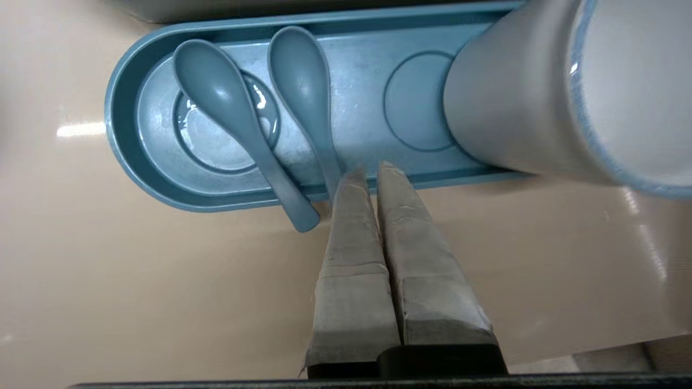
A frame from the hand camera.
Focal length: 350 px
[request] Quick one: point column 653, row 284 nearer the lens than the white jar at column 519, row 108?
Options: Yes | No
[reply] No
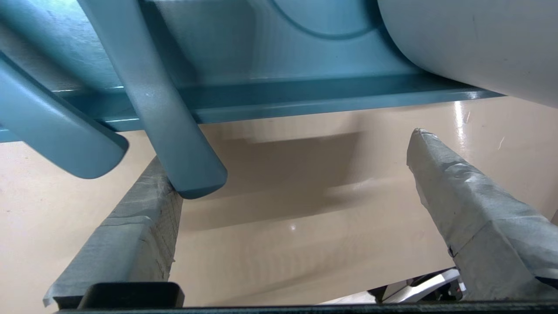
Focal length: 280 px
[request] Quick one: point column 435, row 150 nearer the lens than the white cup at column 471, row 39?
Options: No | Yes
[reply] No
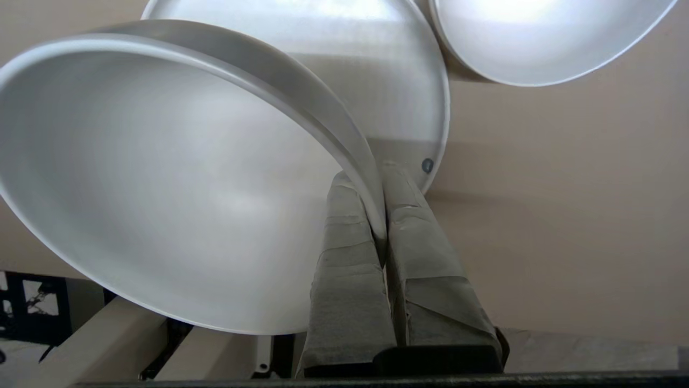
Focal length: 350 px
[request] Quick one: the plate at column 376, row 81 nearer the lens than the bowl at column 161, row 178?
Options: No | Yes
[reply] No
